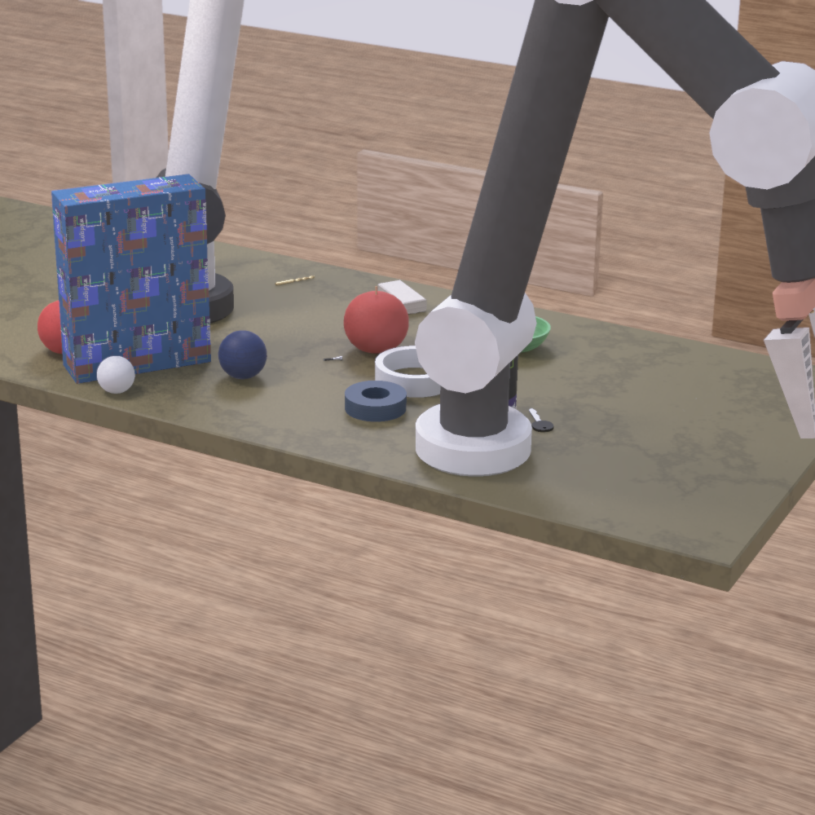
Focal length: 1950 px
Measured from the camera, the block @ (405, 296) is 2.5 m away.
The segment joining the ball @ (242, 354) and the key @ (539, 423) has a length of 0.4 m.
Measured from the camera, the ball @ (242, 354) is 2.2 m away.
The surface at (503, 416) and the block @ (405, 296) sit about 0.4 m from each other.
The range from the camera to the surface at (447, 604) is 3.6 m.
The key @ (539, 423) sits 2.2 m from the camera.
